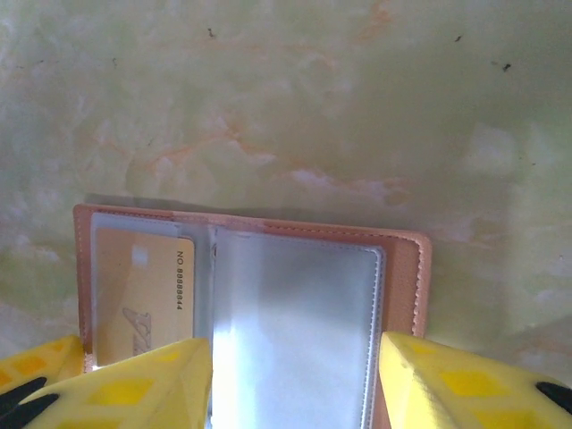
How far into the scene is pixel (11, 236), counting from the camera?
19.7 centimetres.
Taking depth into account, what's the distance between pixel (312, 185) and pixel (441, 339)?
6.9 centimetres.
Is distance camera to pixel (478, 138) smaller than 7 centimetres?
No.
